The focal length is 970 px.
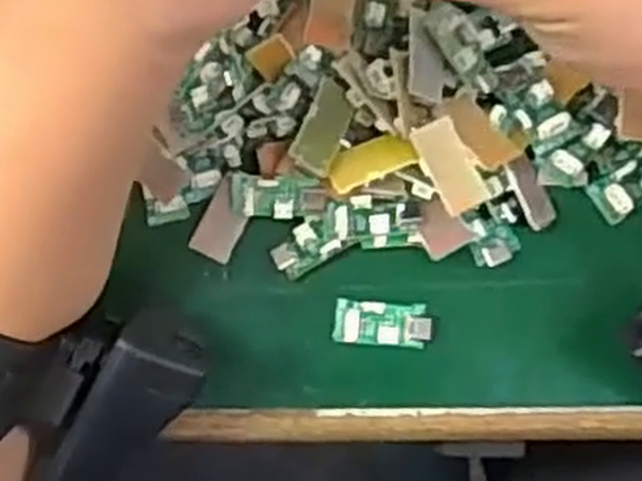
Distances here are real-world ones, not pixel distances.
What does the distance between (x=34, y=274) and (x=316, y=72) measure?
12.5cm

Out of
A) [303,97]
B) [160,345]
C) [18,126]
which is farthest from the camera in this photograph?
[303,97]

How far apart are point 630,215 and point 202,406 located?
157 millimetres

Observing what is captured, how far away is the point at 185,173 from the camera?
0.34 metres

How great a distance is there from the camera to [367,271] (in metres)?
0.35

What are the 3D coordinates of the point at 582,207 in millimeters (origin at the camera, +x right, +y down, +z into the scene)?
(85, -10, 349)

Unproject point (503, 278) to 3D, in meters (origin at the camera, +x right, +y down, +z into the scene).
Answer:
(0.060, 0.014, 0.340)

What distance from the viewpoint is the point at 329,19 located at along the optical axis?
0.34 meters

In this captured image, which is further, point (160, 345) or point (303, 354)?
point (303, 354)

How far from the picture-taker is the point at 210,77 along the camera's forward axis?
0.34 m

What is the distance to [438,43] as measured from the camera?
0.34 meters

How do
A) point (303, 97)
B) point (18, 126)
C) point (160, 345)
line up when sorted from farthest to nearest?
point (303, 97) → point (160, 345) → point (18, 126)

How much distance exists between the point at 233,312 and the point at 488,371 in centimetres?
8.8

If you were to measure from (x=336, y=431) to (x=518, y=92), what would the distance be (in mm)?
130

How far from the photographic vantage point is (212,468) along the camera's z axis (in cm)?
42.8

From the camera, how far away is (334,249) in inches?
13.27

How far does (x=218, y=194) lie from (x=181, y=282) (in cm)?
3.3

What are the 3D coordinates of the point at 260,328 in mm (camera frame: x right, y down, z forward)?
(-22, 31, 342)

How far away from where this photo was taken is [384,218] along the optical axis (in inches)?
13.16

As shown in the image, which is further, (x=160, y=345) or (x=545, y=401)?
(x=545, y=401)

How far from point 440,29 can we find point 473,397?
0.12 m

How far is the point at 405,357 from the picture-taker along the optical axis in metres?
0.34

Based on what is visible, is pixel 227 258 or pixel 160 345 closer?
pixel 160 345
